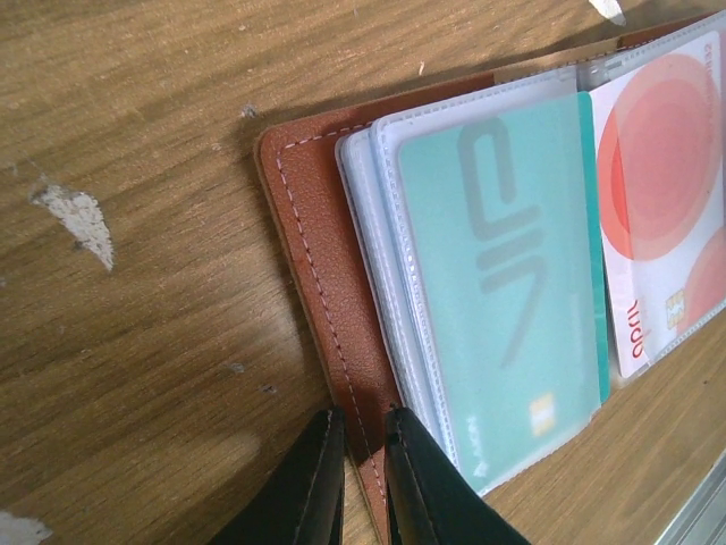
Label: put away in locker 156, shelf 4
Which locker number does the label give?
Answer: Locker 156
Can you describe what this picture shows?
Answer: An open brown card holder with clear plastic sleeves holds a teal card and a white card with red circles, with dark gripper fingers at the bottom edge.
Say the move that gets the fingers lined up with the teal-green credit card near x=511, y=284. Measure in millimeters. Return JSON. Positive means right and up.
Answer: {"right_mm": 33, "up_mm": 27}
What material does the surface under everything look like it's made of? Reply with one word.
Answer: Wood
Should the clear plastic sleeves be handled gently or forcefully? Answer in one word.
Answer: Gently
